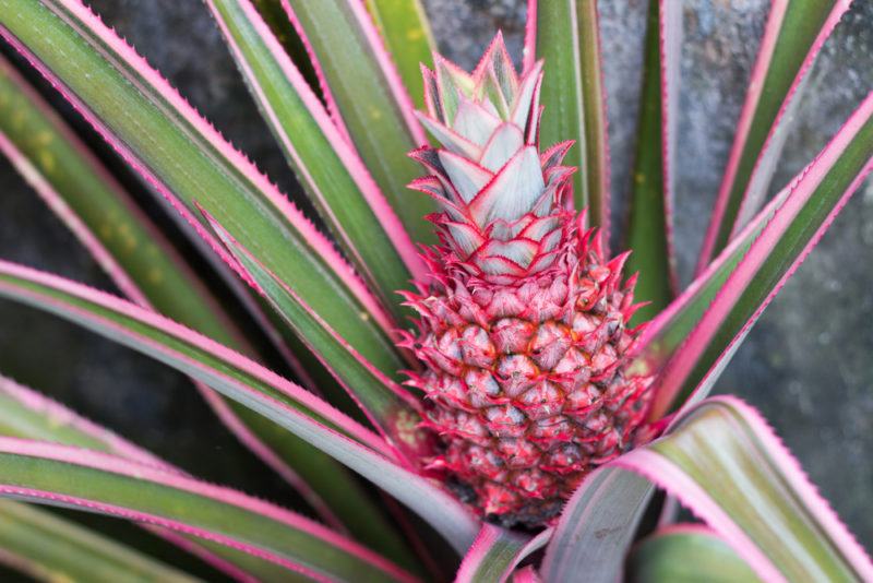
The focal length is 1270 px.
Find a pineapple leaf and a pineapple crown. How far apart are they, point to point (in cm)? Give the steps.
Pineapple leaf: pixel (333, 351), depth ≈ 52.4 cm
Pineapple crown: pixel (493, 168), depth ≈ 48.9 cm
Offset across the image ≈ 9.6 cm
Depth offset = 52.4 − 48.9 = 3.5 cm
Distance = √(offset across the image² + depth offset²) = √(9.6² + 3.5²) = 10.2 cm
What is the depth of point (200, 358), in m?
0.481
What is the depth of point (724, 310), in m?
0.521
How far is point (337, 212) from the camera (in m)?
0.565
